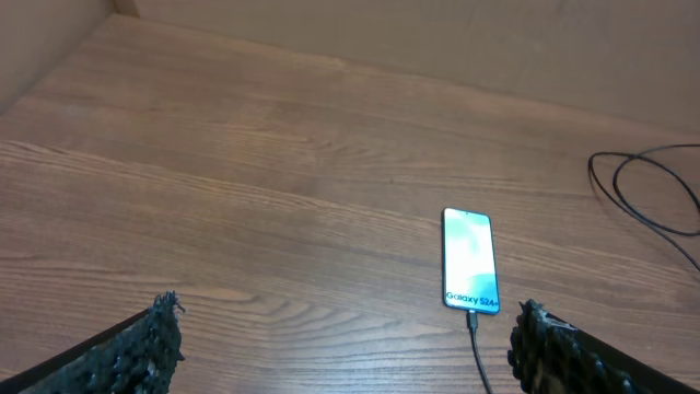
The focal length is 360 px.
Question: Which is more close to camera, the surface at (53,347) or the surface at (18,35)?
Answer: That's the surface at (53,347).

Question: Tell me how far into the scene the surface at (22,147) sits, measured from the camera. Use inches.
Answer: About 20 inches from the camera.

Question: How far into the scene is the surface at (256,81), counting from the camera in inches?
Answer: The camera is 27 inches from the surface at (256,81).

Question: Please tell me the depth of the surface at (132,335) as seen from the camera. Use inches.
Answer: Approximately 3 inches.

